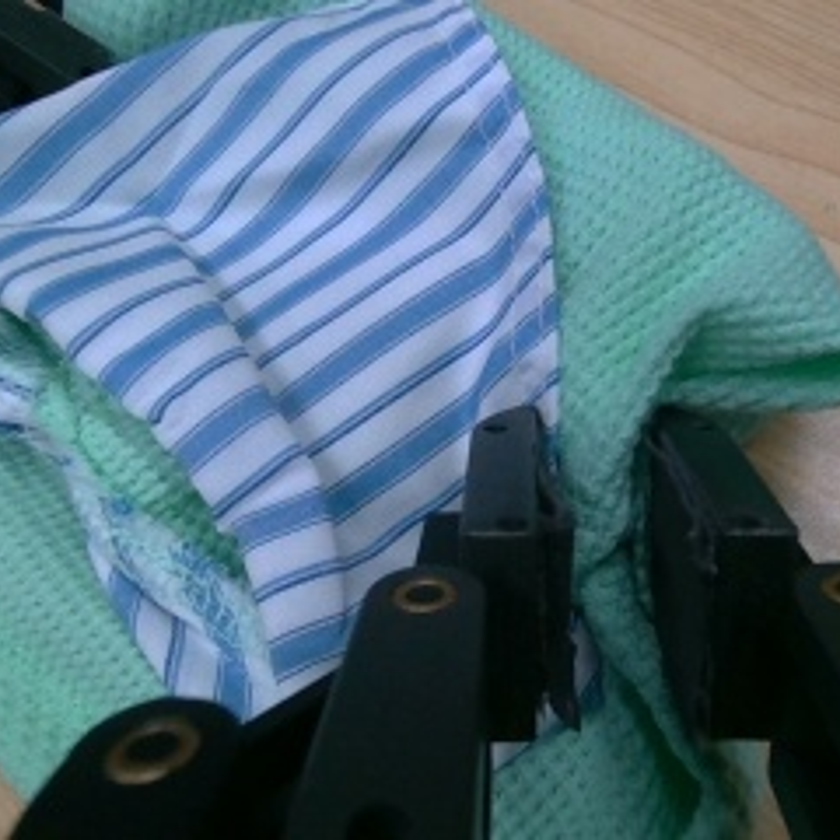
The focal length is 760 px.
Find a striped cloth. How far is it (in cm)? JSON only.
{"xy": [236, 236], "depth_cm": 10.5}
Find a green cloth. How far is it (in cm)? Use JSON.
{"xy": [715, 323], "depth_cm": 8.7}
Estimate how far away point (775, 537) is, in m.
0.067
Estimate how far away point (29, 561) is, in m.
0.093
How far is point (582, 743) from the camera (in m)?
0.082
